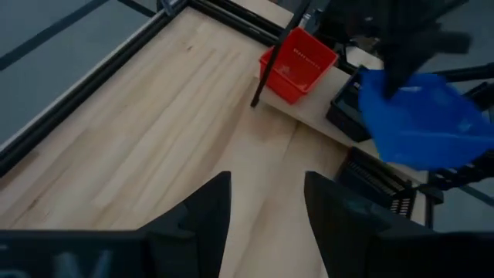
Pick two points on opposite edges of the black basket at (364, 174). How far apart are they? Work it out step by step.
Actual size ~ 14.9 cm
Edge pixels: (344, 163), (413, 201)
Size in pixels = sqrt((413 - 344)**2 + (201 - 163)**2) = 79 px
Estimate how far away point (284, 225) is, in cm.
45.4
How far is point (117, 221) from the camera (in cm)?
39.0
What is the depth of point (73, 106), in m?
0.448
